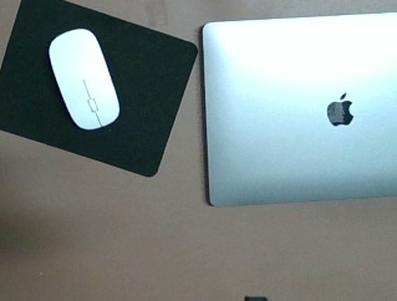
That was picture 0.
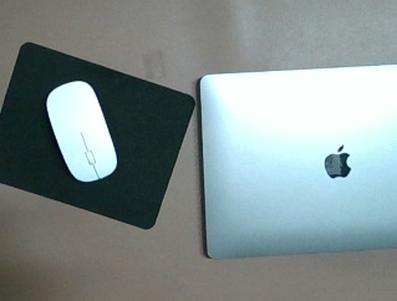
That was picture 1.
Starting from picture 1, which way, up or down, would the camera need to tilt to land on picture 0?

Down

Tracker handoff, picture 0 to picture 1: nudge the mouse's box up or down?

Down

